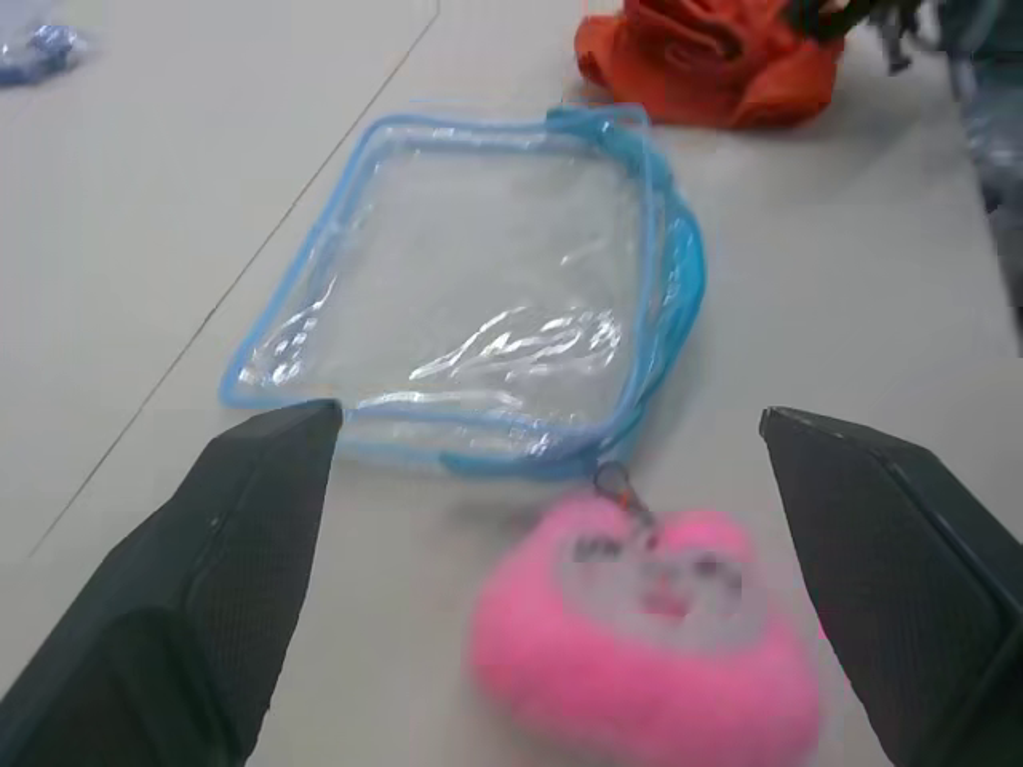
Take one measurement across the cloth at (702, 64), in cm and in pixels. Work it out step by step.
Real size ≈ 17.0 cm
Endpoints: (579, 64), (836, 64)
Apparent size = 836 - 579 = 257 px
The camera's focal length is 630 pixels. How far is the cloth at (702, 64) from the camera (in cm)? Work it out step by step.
Depth = focal length * real size / apparent size = 630 * 17.0 / 257 = 41.7 cm
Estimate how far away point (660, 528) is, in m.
0.217
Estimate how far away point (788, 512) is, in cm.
9.1
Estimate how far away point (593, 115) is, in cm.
42.3
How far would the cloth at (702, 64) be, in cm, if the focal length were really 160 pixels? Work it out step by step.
Depth = focal length * real size / apparent size = 160 * 17.0 / 257 = 10.6 cm
